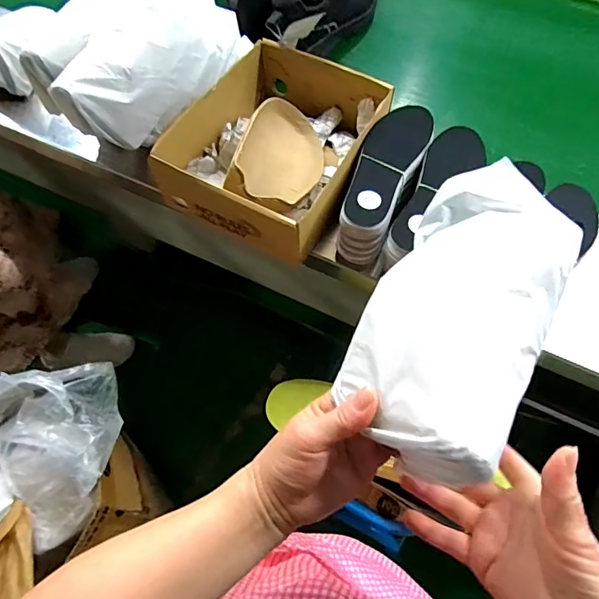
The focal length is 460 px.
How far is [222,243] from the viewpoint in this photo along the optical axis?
0.95m

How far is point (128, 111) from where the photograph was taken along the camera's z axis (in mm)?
532

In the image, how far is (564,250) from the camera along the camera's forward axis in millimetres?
324

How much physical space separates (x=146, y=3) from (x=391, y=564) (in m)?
0.75

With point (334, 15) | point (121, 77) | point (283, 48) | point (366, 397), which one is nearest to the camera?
point (366, 397)

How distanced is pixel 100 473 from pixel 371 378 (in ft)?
2.07

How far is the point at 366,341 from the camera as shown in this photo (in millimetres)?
303

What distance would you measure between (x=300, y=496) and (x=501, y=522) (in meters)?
0.14

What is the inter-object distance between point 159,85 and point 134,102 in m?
0.04

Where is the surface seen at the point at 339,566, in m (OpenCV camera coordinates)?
(0.041, 0.272, 0.467)

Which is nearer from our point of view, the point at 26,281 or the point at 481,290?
the point at 481,290

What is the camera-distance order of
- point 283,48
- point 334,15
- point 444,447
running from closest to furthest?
point 444,447 < point 283,48 < point 334,15

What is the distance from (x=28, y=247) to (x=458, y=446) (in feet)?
3.10

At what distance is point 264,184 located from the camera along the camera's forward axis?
62.5 centimetres

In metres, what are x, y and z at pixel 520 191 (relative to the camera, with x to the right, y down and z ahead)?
(0.165, -0.081, 0.341)

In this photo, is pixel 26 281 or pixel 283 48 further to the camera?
pixel 26 281

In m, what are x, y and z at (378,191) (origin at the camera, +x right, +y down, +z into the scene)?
(0.095, -0.129, 0.549)

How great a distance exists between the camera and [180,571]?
278 mm

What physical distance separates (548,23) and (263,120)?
688mm

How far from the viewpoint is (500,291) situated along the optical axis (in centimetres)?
29.1

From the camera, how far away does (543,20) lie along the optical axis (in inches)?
36.93

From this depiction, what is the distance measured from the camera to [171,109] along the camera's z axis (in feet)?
1.86
